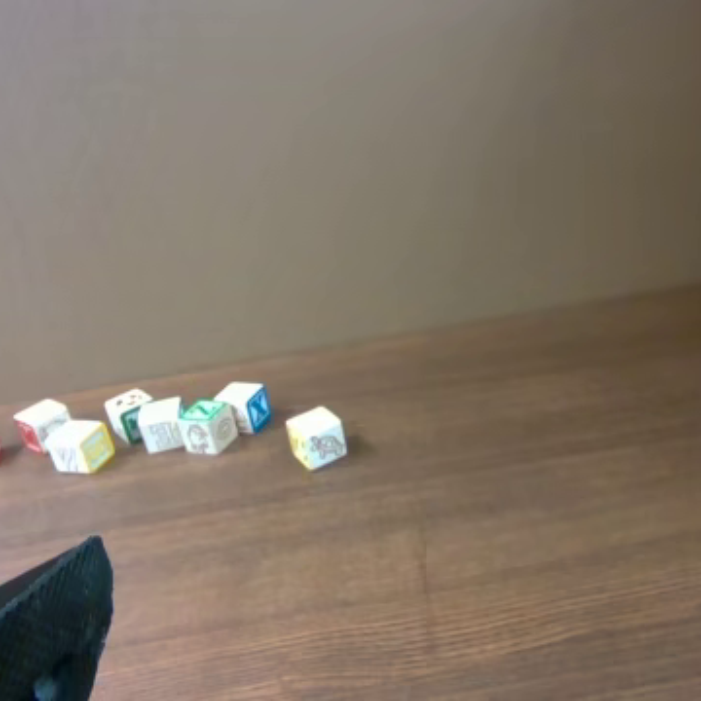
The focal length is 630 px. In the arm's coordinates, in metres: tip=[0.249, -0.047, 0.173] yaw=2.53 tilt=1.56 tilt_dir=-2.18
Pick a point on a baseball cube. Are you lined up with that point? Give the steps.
Baseball cube: pixel (316, 429)
Spot straight below the gripper: below the picture
Offset right in the picture ≈ -0.091 m
Offset up in the picture ≈ 0.304 m
Picture right, in the arm's axes = (cos(yaw), sin(yaw)) = (cos(2.53), sin(2.53)) = (-0.819, 0.574)
Picture up, in the arm's axes = (-sin(yaw), cos(yaw)) = (-0.574, -0.819)
Move = offset right × picture right + offset up × picture up = -0.091 × (-0.819, 0.574) + 0.304 × (-0.574, -0.819) = (-0.100, -0.301) m
Goal = tip + move = (0.249, -0.047) + (-0.100, -0.301) = (0.149, -0.348) m
Length of the move = √((-0.100)² + (-0.301)²) = 0.317 m
Lined up (within 0.02 m)? 0.317 ≥ 0.02, so no
